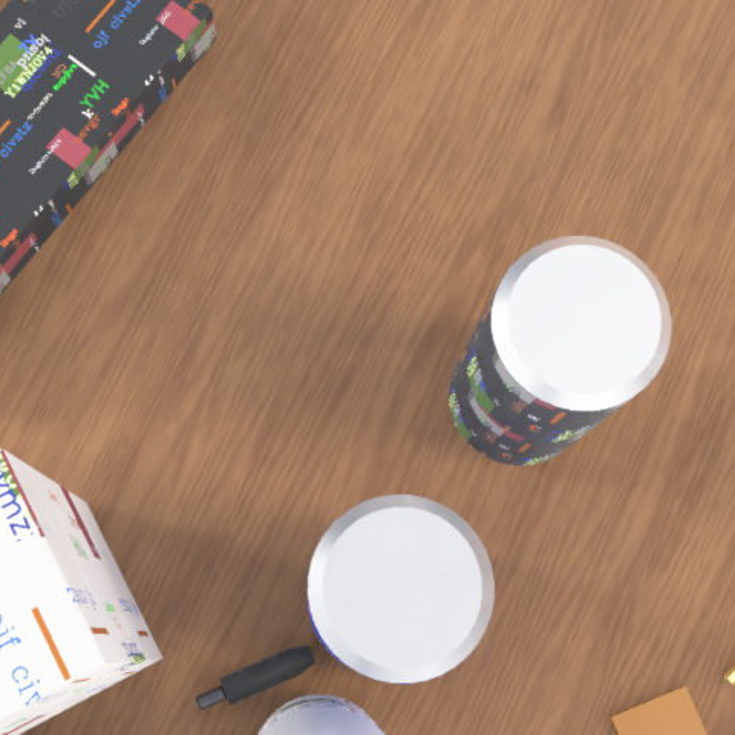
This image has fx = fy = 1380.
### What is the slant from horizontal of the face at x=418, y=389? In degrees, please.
0

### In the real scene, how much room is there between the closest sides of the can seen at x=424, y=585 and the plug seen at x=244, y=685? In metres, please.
0.004

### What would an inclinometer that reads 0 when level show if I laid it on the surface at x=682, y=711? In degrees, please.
0

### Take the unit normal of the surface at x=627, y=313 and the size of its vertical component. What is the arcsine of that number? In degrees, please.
90

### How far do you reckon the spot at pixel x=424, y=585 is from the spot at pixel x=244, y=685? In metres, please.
0.139

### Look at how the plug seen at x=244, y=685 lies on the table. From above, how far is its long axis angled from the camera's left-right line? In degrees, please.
24

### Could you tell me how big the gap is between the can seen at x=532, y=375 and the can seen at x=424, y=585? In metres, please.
0.041

